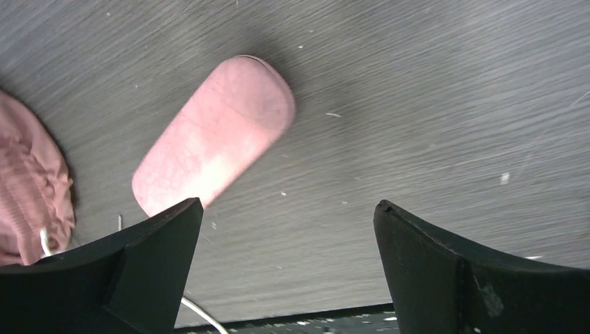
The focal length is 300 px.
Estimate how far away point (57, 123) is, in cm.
27.3
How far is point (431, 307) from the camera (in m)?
0.090
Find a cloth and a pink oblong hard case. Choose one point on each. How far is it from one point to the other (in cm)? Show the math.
Cloth: pixel (35, 182), depth ≈ 26.6 cm
Pink oblong hard case: pixel (234, 117), depth ≈ 18.9 cm
Difference in the image plane ≈ 19.8 cm
Depth difference = 26.6 − 18.9 = 7.7 cm
Straight-line distance = √(difference in the image plane² + depth difference²) = √(19.8² + 7.7²) = 21.2 cm
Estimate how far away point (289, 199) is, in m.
0.248
